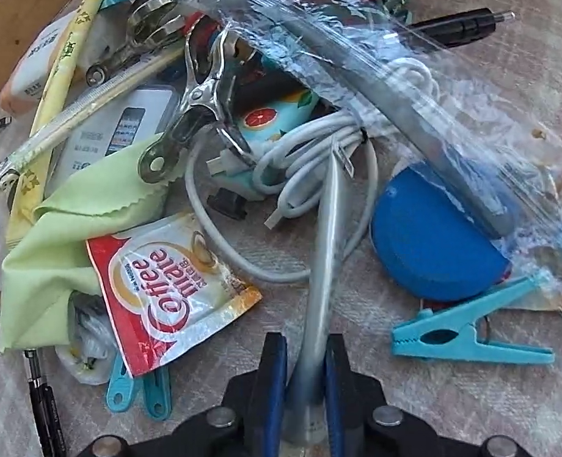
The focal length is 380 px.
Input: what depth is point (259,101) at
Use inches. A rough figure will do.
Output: 6 in
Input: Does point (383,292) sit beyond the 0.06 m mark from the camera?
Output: yes
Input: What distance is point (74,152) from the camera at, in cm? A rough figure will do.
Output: 17 cm
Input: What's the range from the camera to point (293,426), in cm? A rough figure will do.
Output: 11 cm
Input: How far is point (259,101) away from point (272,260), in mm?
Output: 64 mm
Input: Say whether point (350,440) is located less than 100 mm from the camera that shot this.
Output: yes
